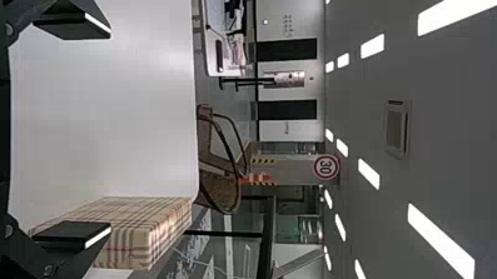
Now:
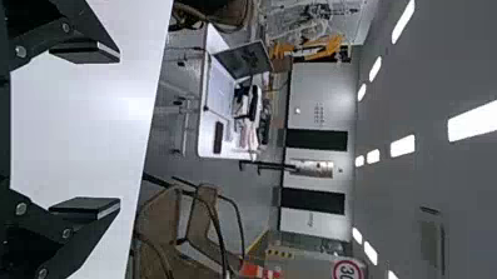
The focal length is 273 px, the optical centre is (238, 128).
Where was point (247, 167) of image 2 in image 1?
[226, 85]
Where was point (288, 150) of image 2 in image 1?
[260, 64]
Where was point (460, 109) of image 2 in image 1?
[430, 1]
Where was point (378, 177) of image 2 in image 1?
[349, 79]
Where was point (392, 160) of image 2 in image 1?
[362, 62]
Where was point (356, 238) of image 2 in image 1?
[328, 137]
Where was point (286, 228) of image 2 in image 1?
[265, 138]
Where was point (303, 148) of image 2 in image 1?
[274, 60]
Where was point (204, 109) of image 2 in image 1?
[207, 27]
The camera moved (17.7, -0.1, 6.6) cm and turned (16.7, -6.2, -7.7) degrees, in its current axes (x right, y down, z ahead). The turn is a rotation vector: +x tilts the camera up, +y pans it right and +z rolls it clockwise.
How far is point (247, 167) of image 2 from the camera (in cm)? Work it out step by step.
Match in image 1: (226, 85)
Lens distortion: small
Corrected for the turn = (226, 85) rotated by (-16.7, 6.2, 7.7) degrees = (256, 166)
Disparity in x = 256 - 247 = 9 px, too small to triangulate
Depth ≈ 538.3 cm
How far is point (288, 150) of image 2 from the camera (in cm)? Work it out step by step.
Match in image 1: (260, 64)
Lens distortion: small
Corrected for the turn = (260, 64) rotated by (-16.7, 6.2, 7.7) degrees = (292, 150)
Disparity in x = 292 - 288 = 4 px, too small to triangulate
Depth ≈ 1083.9 cm
